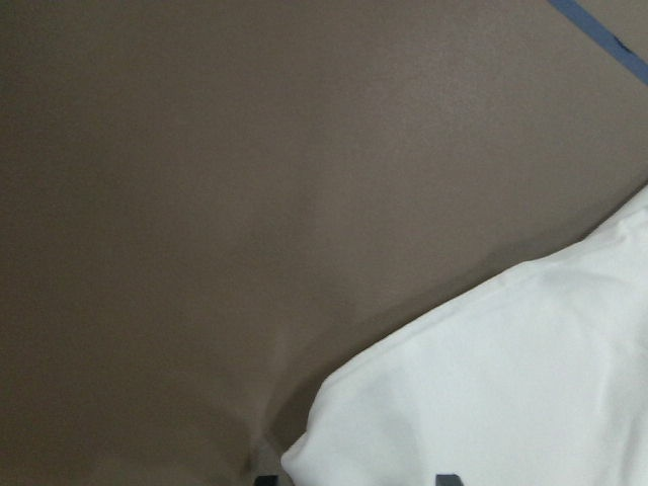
Question: Guess how far pixel column 422, row 62 is from the lens. Reply in plain English.
Answer: The camera sees pixel column 422, row 62 at a depth of 7.3 in.

Question: How far does pixel column 340, row 103 lie from the point of view of this shot? Reply in plain English.
Answer: In camera coordinates, pixel column 340, row 103 has a depth of 6.8 in.

Question: Of the two, pixel column 138, row 251 and pixel column 380, row 332, which is closest to the camera? Reply in plain English.
Answer: Out of pixel column 138, row 251 and pixel column 380, row 332, closest to the camera is pixel column 138, row 251.

Question: Length of the straight line joining pixel column 486, row 149 and pixel column 422, row 62? Reply in plain English.
Answer: In the real scene, pixel column 486, row 149 and pixel column 422, row 62 are separated by 1.7 in, point to point.

Question: Using depth, how far is pixel column 158, row 303 from pixel column 264, row 466? Reply in plain English.
Answer: From pixel column 158, row 303 to pixel column 264, row 466 it is 2.6 in.

Question: Quick sanity check: pixel column 264, row 466 more than 10 in out from the camera?
Answer: nope

Question: Tell me the distance from the camera to pixel column 158, row 303. Reply in plain English.
Answer: Seen from the camera, pixel column 158, row 303 lies at a depth of 5.9 in.

Question: Give me the direct distance from pixel column 340, row 103 to pixel column 380, row 332. Reply in plain English.
Answer: The Euclidean distance from pixel column 340, row 103 to pixel column 380, row 332 measures 3.4 in.

